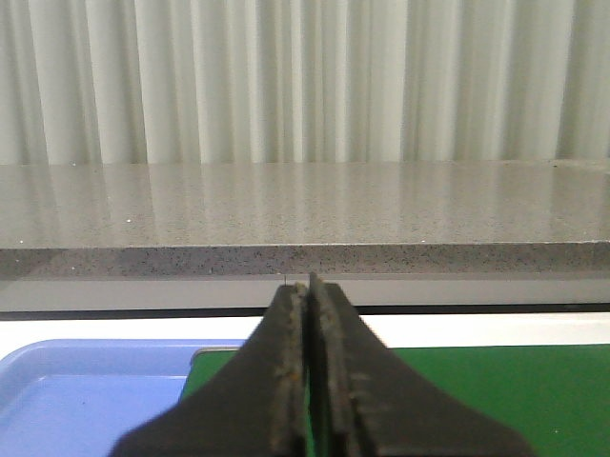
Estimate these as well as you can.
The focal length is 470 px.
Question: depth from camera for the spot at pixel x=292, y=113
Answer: About 1085 millimeters.

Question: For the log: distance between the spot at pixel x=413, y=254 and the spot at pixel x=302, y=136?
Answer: About 583 millimeters.

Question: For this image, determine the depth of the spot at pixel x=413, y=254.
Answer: About 566 millimeters.

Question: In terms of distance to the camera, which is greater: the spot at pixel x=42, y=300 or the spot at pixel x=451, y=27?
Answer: The spot at pixel x=451, y=27.

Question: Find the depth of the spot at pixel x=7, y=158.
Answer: About 1128 millimeters.

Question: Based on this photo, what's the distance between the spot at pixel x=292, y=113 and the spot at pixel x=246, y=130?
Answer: About 117 millimeters.

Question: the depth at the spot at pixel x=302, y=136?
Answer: About 1088 millimeters.

